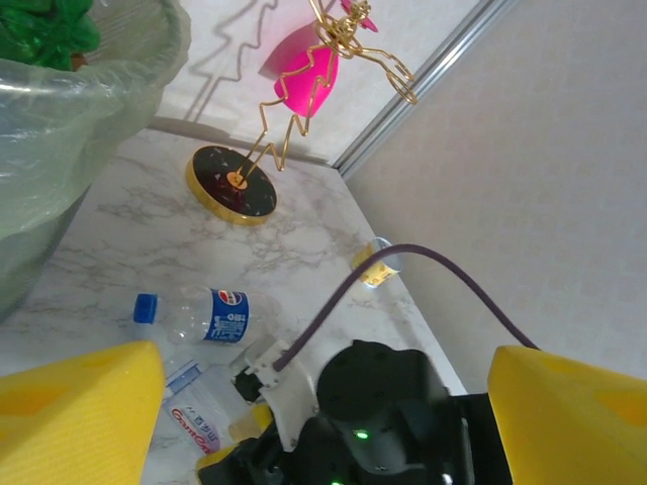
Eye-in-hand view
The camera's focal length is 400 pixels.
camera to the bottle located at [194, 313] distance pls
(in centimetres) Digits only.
41.7
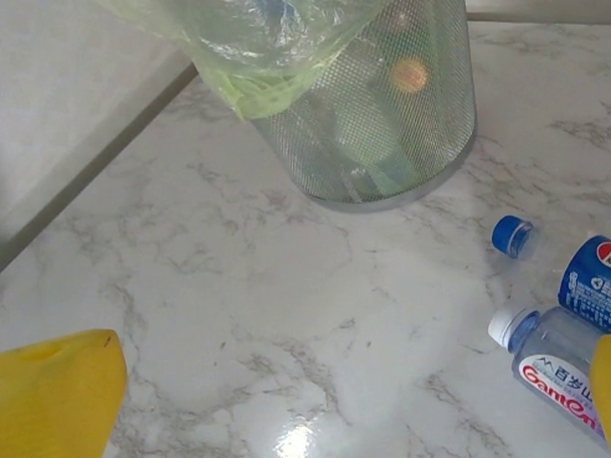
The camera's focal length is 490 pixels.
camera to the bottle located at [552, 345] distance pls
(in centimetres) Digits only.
29.2
